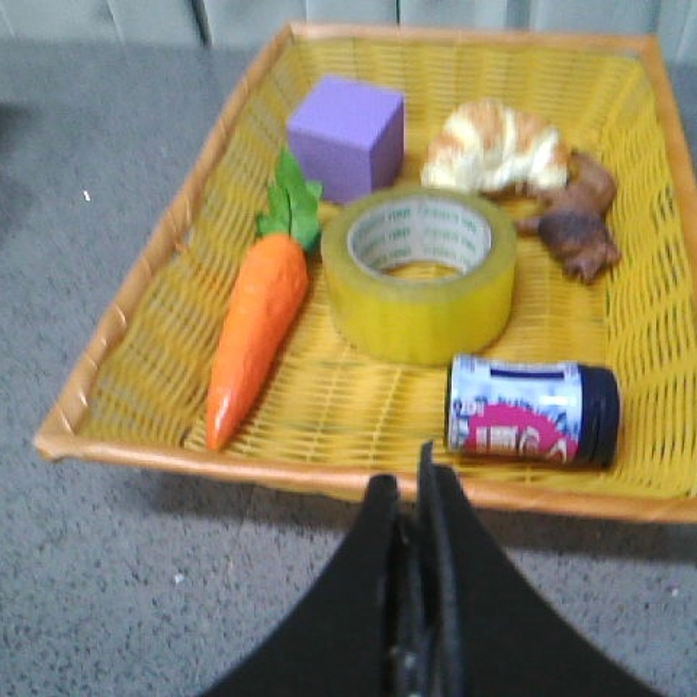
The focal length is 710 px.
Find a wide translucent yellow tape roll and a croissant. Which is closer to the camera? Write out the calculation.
Wide translucent yellow tape roll: at (402, 320), depth ≈ 37.5 cm
Croissant: at (490, 148), depth ≈ 47.0 cm
Compare the depths: 37.5 < 47.0
Closer: wide translucent yellow tape roll
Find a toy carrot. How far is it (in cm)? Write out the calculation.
Position in the image: (270, 286)
Opposite edges: (232, 293), (295, 316)
Span in the image = sqrt((295 - 232)^2 + (316 - 293)^2) = 67 px
Physical span ≈ 3.7 cm
Distance from the camera = focal length * physical span / span in the image = 710 * 3.7 / 67 = 39.2 cm
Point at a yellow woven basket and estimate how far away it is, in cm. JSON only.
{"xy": [341, 417], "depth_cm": 38.0}
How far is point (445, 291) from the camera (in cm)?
37.1
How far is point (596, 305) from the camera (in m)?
0.43
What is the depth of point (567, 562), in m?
0.33
